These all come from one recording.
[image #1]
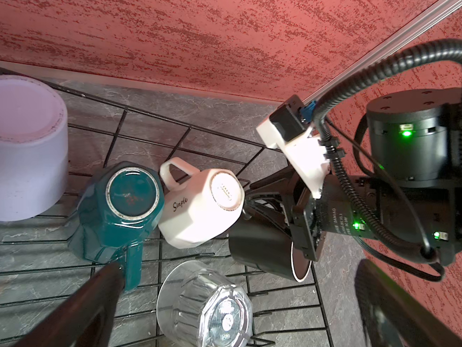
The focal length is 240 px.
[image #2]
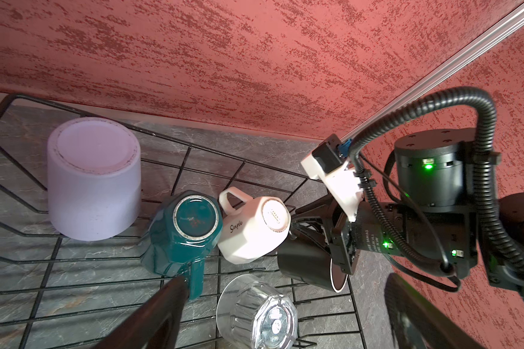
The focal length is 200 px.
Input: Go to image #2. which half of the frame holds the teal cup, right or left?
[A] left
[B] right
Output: [A] left
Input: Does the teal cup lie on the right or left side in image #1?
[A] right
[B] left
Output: [B] left
